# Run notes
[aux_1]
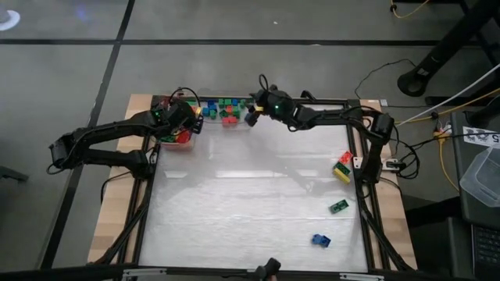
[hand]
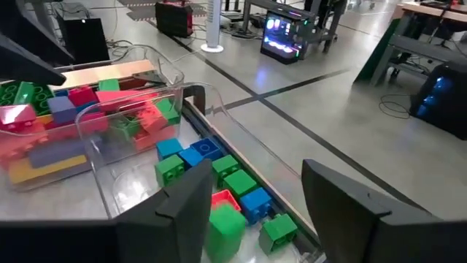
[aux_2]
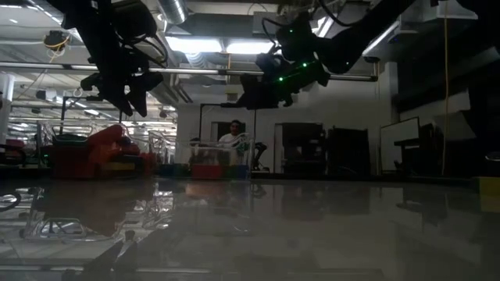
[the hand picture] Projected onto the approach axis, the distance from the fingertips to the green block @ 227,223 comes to 8.3 cm.
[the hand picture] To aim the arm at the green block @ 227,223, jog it 1.6 cm left and 10.5 cm down.
